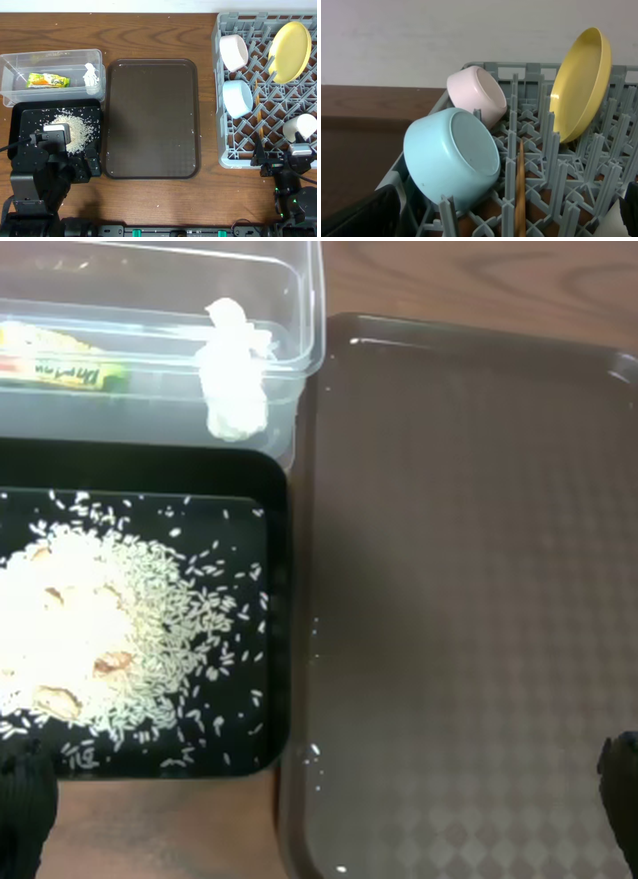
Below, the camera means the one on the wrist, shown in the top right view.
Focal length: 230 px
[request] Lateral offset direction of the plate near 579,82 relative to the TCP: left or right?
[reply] right
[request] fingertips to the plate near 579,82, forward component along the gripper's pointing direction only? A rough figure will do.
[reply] approx. 295 mm
